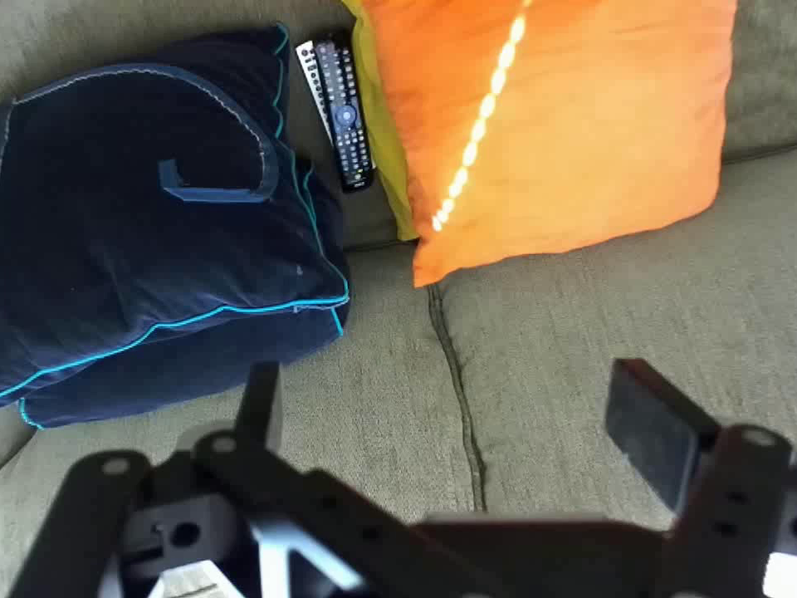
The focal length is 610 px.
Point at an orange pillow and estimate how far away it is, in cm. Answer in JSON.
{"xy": [579, 124], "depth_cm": 63.1}
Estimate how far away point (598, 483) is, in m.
0.60
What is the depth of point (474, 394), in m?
0.72
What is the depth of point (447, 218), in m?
0.71
